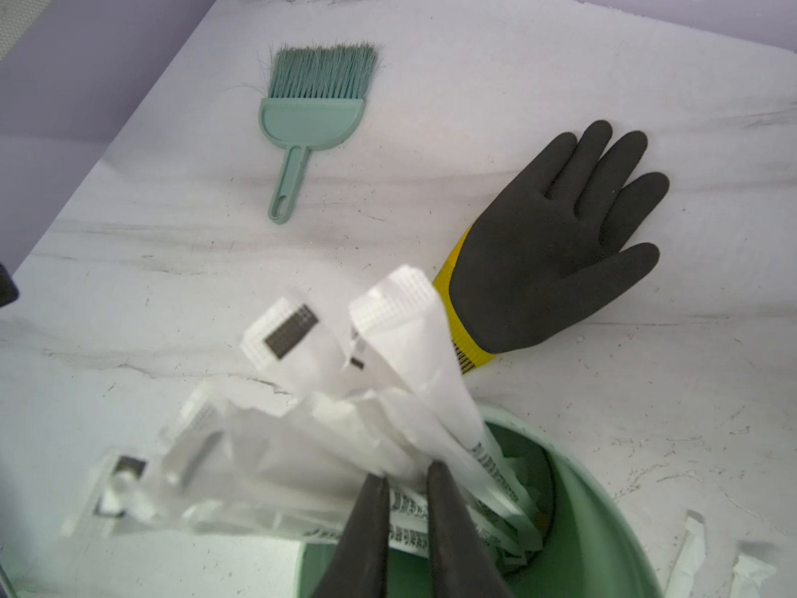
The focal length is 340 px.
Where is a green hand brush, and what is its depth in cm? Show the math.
Position in the image: (312, 106)
Edges: (283, 223), (327, 47)
Apparent size = sqrt((327 - 283)^2 + (223 - 47)^2) = 181 px
True size ≈ 19.1 cm
Depth = focal length * true size / apparent size = 340 * 19.1 / 181 = 35.9 cm
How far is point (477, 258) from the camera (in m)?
0.258
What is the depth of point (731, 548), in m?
0.201
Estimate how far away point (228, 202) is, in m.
0.353
